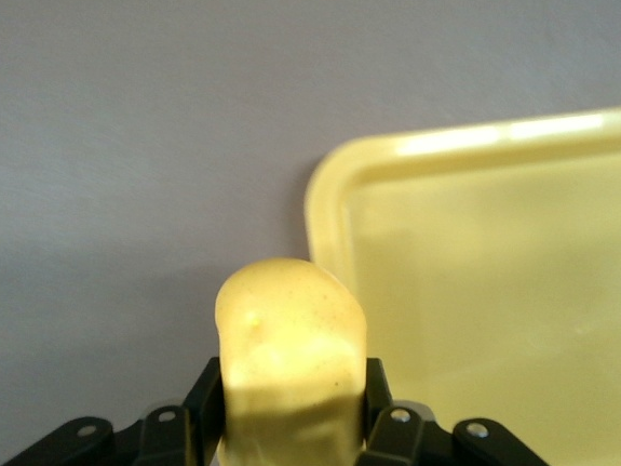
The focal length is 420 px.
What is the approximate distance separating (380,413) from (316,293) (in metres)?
0.040

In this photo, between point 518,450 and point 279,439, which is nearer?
point 518,450

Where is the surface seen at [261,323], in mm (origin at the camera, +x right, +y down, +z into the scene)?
(-15, 27, 126)

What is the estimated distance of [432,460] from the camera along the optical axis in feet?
0.340

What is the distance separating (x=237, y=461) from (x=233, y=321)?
4.5cm

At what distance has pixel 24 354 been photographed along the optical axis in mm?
243

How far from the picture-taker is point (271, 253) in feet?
0.805

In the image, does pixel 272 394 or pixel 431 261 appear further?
pixel 431 261

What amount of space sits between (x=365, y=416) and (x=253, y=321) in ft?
0.159

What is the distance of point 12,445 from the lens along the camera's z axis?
24.6 centimetres

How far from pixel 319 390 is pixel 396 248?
0.464 ft

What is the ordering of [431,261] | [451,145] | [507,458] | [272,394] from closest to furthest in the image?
1. [507,458]
2. [272,394]
3. [451,145]
4. [431,261]

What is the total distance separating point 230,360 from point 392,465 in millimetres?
60

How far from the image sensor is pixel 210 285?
0.244 metres

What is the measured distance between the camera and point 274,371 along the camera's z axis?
0.124 metres

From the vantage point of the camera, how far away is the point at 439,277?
0.254 m

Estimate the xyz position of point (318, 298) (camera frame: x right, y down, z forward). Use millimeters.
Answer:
(2, 21, 132)

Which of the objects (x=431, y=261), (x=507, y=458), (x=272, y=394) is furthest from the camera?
(x=431, y=261)

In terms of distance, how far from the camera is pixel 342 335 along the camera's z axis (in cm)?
12.9

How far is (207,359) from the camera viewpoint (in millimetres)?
246

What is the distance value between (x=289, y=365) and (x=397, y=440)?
0.037 meters

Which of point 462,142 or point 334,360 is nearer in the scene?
point 334,360

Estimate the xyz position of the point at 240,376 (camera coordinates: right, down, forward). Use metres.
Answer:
(-0.021, 0.044, 0.127)
